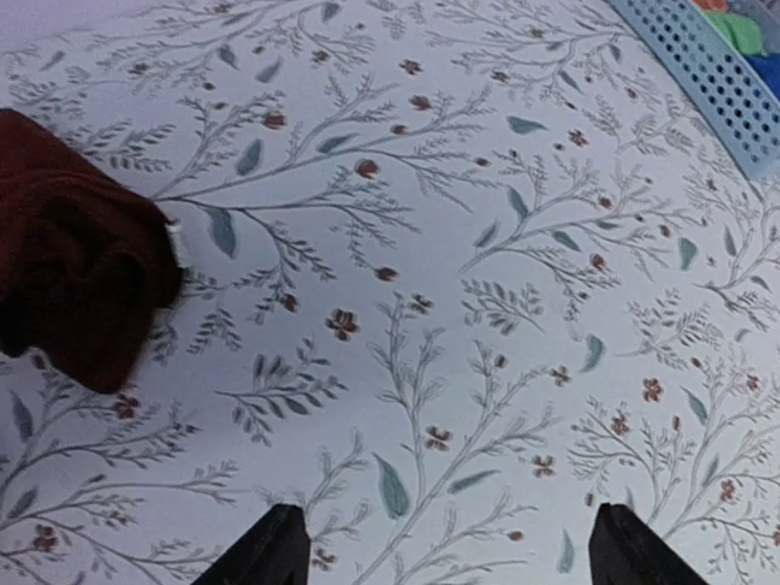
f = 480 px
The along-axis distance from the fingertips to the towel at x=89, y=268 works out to 11 centimetres.
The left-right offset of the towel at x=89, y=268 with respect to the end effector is 18 centimetres left.
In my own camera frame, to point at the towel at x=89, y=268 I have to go up.
